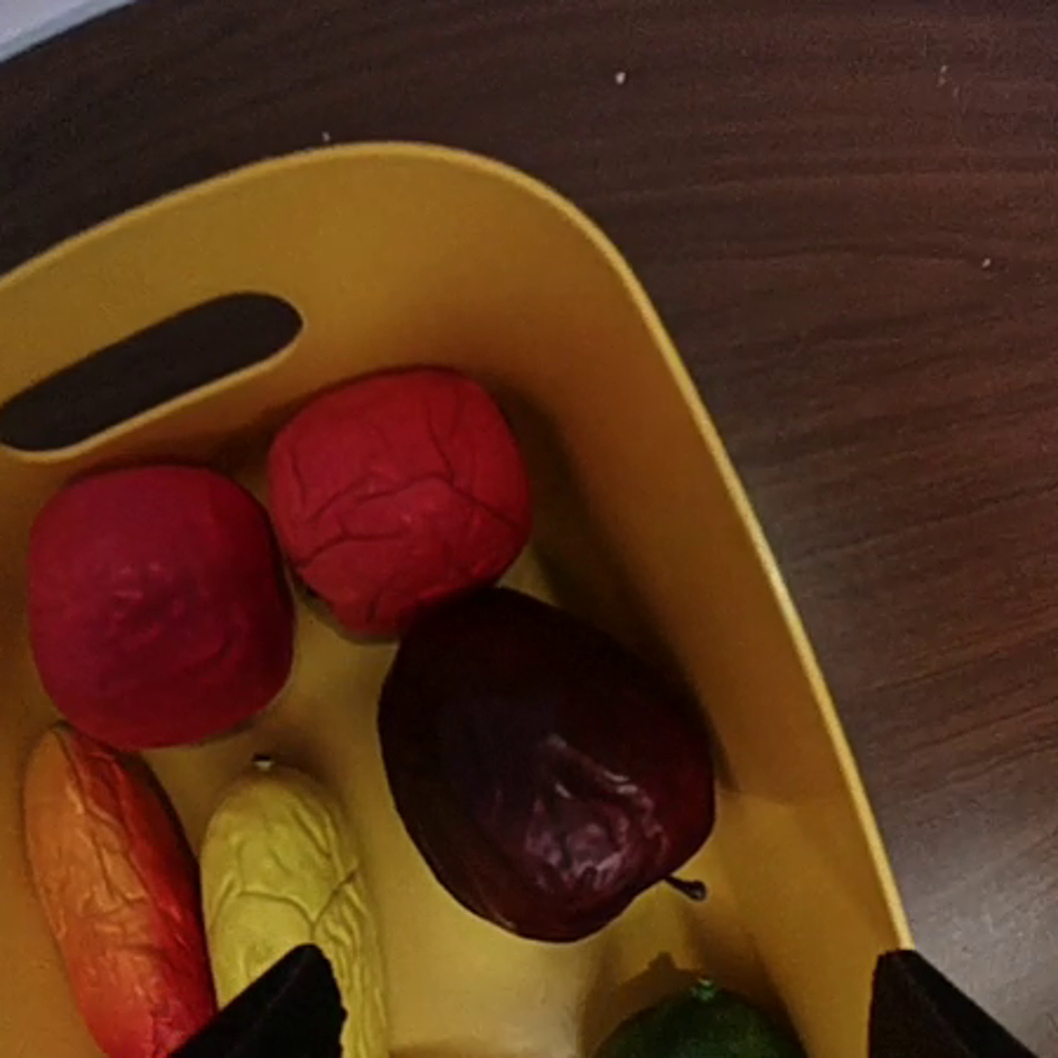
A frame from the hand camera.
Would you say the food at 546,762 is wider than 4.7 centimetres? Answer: Yep
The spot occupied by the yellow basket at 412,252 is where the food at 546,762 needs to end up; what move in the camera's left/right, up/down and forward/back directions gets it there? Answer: Left 2.7 centimetres; up 10.7 centimetres; back 1.7 centimetres
